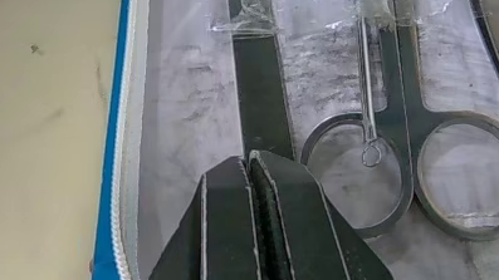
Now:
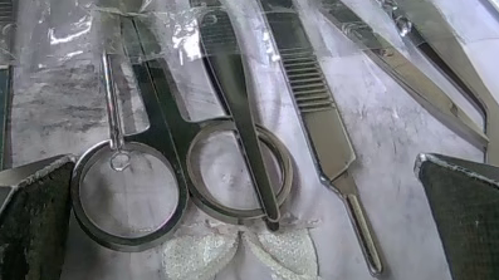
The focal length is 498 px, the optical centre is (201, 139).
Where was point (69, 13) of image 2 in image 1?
out of view
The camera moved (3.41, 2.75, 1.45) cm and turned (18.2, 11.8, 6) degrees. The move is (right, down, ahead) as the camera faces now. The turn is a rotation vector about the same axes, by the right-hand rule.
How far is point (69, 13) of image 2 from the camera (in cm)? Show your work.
In image 1: out of view, so can't triangulate
Estimated depth ≈ 13.0 cm
